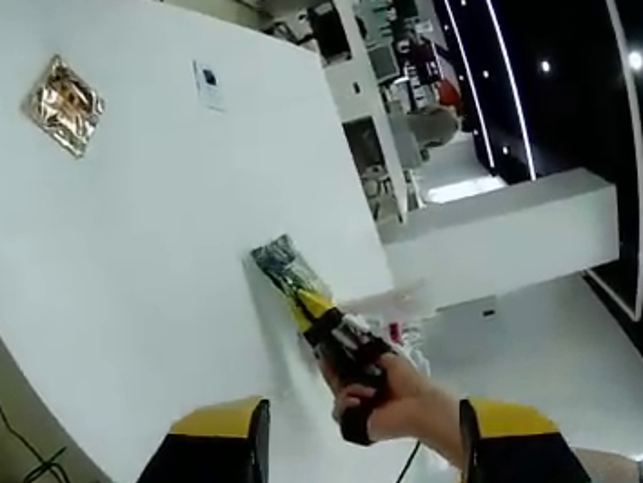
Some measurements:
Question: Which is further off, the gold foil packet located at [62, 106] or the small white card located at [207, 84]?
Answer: Of the gold foil packet located at [62, 106] and the small white card located at [207, 84], the more distant from the viewpoint is the small white card.

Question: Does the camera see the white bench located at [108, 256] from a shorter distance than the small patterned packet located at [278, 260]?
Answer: Yes.

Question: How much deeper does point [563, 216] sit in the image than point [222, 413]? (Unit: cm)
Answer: The depth of point [563, 216] exceeds that of point [222, 413] by 243.4 centimetres.

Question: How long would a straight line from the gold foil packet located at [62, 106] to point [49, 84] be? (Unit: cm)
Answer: The distance separating the gold foil packet located at [62, 106] and point [49, 84] is roughly 2.0 centimetres.

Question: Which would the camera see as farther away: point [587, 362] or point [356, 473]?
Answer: Of point [587, 362] and point [356, 473], the one farther from the camera is point [587, 362].

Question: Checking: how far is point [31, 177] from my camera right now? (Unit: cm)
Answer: By my estimate, point [31, 177] is 19.0 centimetres from the camera.

